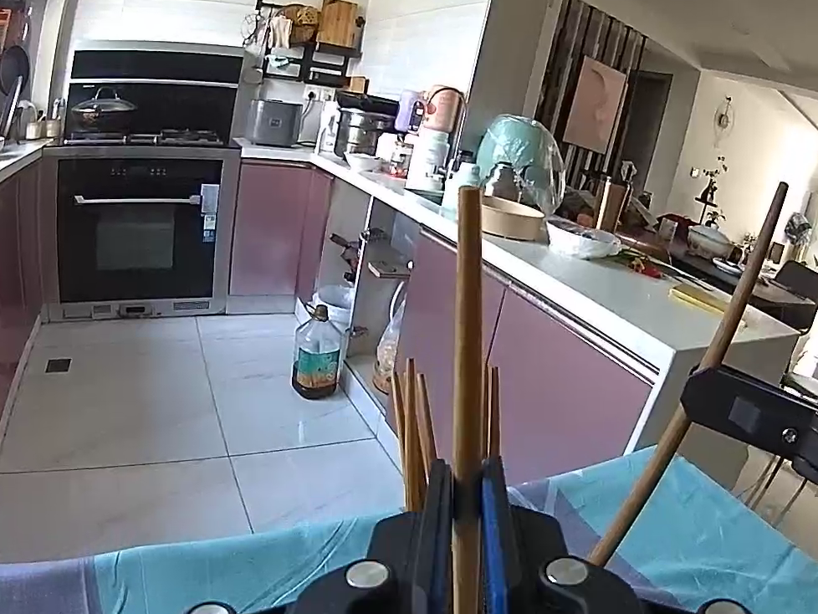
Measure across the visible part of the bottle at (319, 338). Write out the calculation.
Physical size ≈ 34.3 cm
Edges: (314, 398), (322, 304)
Size in the image = sqrt((322 - 314)^2 + (398 - 304)^2) = 94 px
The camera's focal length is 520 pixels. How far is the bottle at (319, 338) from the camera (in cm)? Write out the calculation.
Distance from the camera = focal length * physical size / size in the image = 520 * 34.3 / 94 = 189.7 cm
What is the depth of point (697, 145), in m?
4.25
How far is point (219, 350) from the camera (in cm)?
195.5
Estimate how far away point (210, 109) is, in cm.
210.8
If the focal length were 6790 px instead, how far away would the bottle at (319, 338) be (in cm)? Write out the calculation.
Distance from the camera = focal length * physical size / size in the image = 6790 * 34.3 / 94 = 2477.6 cm
